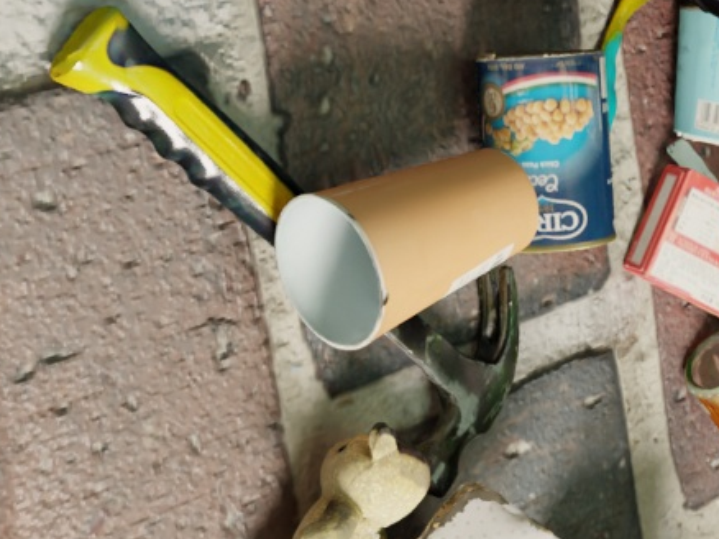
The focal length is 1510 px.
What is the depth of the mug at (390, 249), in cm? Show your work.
Endpoints: (280, 280), (539, 214)
True span: about 13.5 cm
Span in pixels = sqrt((539 - 280)^2 + (280 - 214)^2) = 267 px
Depth = focal length * true span / span in pixels = 1510 * 13.5 / 267 = 76.3 cm
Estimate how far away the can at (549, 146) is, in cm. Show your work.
Endpoints: (541, 55), (555, 251)
True span: about 11.2 cm
Span in pixels = sqrt((555 - 541)^2 + (251 - 55)^2) = 196 px
Depth = focal length * true span / span in pixels = 1510 * 11.2 / 196 = 86.3 cm
